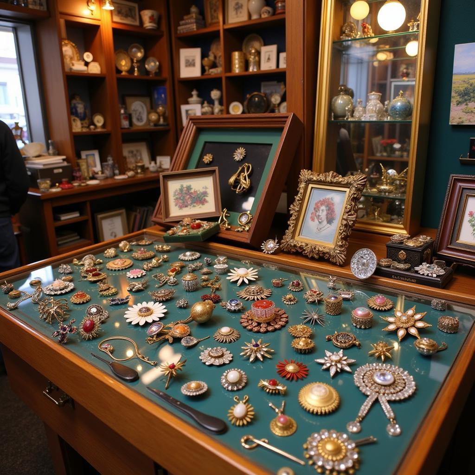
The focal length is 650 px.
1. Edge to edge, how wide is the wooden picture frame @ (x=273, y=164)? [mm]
roughly 295 millimeters
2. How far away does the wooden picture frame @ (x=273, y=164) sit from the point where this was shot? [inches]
Close to 60.8 inches.
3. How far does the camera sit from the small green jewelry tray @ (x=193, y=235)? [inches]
The depth is 61.2 inches.
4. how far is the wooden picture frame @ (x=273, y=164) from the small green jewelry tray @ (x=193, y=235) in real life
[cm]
Close to 25.3 centimeters.
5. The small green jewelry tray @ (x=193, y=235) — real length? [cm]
I'd guess 13.4 centimeters.
